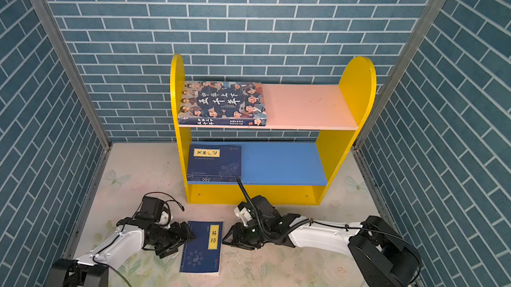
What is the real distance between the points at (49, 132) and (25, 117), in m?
0.112
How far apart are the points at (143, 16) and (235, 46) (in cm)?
31.7
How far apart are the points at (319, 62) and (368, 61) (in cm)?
32.0
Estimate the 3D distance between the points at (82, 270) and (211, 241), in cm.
49.8
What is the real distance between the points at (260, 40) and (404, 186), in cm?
74.1
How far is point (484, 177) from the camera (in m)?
0.665
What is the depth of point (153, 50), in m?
0.947
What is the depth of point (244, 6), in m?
0.829
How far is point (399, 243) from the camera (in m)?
0.495
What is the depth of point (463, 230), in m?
0.729
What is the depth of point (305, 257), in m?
0.897
